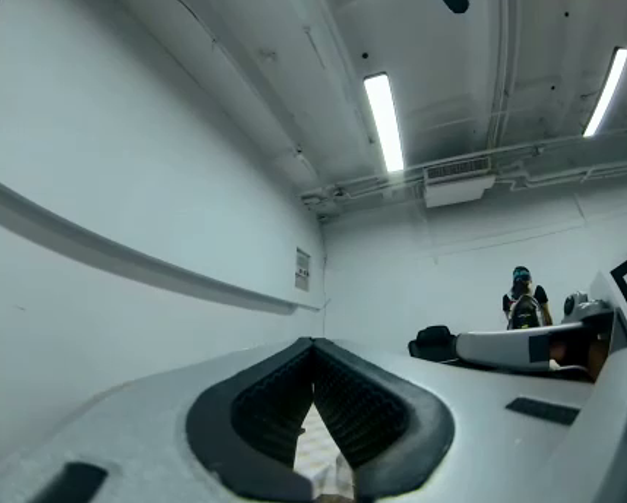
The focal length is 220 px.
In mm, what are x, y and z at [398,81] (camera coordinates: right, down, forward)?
(905, -1774, 1846)

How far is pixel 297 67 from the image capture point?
168.7 centimetres

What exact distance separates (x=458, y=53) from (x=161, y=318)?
349.2cm

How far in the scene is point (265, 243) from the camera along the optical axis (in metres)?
2.34

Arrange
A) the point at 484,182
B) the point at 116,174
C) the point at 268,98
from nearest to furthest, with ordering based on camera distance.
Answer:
the point at 116,174 < the point at 268,98 < the point at 484,182

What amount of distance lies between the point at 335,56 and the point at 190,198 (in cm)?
168.6

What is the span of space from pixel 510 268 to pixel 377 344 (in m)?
2.17

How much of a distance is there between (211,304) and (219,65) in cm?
210.0

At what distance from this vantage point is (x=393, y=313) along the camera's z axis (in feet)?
9.92

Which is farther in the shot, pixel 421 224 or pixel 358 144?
pixel 421 224

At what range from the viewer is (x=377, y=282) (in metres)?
3.25

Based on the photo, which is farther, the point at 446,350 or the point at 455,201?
the point at 455,201

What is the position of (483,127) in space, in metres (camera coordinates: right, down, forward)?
(2.274, -1.595, 2.240)

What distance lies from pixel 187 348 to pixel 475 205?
4022mm

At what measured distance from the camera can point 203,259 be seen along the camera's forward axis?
1.59 metres

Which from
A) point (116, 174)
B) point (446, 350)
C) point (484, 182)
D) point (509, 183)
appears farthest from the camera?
point (509, 183)

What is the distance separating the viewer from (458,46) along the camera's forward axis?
4.540 feet

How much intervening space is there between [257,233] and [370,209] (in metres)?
2.17

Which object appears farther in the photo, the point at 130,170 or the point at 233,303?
the point at 233,303

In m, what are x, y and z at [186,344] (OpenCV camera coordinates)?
(-0.950, 0.717, 1.480)

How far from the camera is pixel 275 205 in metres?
2.63

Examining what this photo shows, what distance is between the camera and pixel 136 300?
3.939 feet

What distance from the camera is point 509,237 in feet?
8.54
